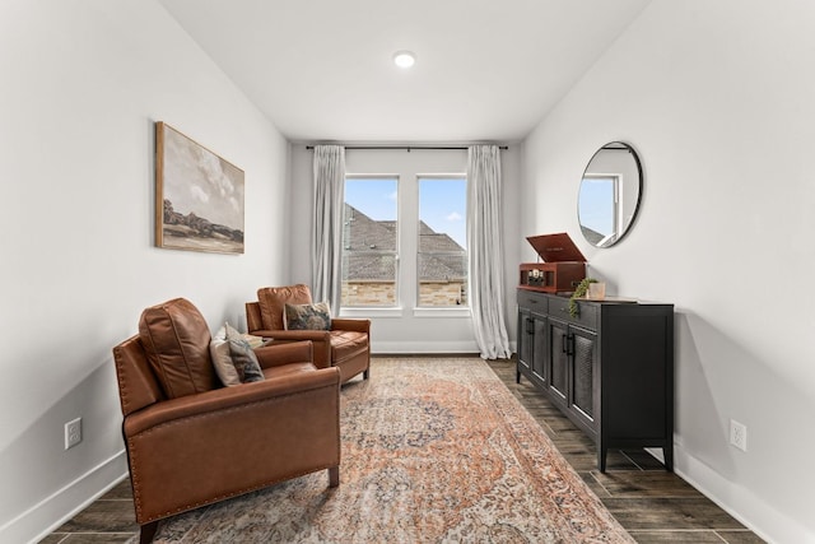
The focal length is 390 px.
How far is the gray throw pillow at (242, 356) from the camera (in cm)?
200.4
